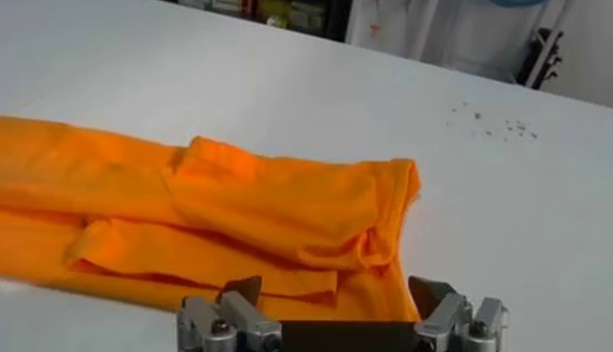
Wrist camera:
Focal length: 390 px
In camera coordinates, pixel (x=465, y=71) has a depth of 185.9cm.
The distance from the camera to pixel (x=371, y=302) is 25.1cm.
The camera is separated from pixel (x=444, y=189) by 35.5cm.
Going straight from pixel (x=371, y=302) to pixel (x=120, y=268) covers 16.0cm.
